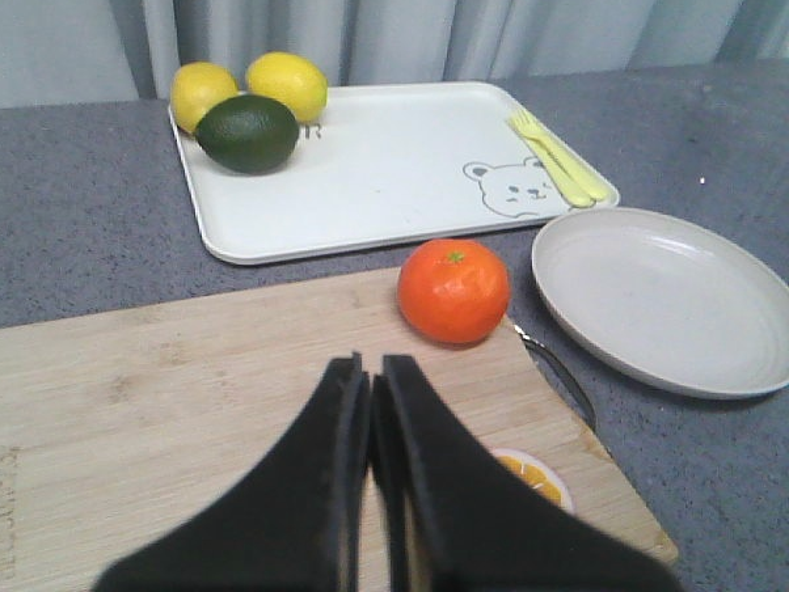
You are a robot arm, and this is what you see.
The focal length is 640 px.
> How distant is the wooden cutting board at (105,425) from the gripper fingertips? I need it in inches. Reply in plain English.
The wooden cutting board lies roughly 10.5 inches from the fingertips.
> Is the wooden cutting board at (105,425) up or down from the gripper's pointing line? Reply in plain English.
For pointing at the wooden cutting board at (105,425), the required vertical shift in the gripper frame is down.
